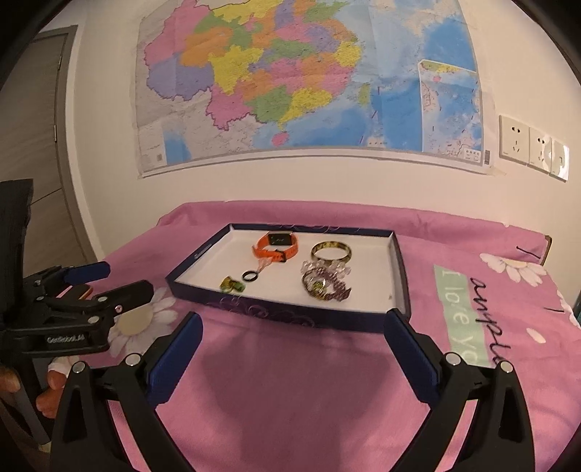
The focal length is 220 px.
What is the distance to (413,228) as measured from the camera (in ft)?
1.25

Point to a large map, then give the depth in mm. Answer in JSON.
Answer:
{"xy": [309, 84], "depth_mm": 336}

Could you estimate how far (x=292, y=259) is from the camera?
341mm

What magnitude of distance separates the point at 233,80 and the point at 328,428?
0.58m

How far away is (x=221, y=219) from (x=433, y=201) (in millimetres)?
476

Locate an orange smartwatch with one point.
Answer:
(277, 245)

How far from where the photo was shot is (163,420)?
5.00 inches

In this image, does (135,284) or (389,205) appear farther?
(389,205)

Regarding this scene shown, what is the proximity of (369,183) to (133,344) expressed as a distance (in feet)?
1.52

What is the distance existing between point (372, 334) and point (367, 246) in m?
0.18

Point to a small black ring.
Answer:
(251,276)

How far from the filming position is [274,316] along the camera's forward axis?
231 millimetres

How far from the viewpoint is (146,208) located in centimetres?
66.0

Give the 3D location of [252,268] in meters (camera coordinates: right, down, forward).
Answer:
(-0.059, 0.026, 0.328)

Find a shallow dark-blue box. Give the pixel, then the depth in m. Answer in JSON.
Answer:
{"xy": [276, 314], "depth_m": 0.228}

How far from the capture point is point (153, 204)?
63.8 centimetres

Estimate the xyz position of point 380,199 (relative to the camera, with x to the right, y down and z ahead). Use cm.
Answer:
(17.3, -10.1, 40.6)

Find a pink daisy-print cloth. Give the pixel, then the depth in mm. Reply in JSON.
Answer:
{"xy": [291, 381], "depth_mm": 170}

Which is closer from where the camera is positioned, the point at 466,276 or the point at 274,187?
the point at 466,276

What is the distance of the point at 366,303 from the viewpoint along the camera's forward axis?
0.24 m

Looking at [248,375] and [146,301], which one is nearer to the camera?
[146,301]

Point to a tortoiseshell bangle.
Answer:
[331, 251]

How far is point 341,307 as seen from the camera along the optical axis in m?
0.24
